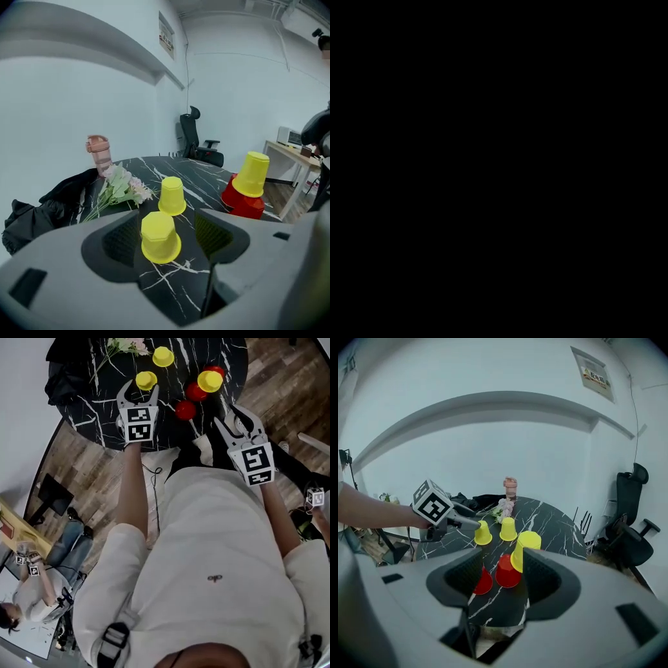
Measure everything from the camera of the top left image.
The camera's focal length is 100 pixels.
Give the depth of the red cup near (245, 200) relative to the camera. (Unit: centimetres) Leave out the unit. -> 14.6
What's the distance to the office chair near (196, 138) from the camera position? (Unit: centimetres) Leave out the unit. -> 146.9
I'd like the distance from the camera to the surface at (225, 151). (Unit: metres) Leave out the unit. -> 1.471
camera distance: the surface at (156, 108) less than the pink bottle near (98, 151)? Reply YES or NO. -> NO
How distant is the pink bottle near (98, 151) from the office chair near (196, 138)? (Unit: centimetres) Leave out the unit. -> 141.6
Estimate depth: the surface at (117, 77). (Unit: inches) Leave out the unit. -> 18.5
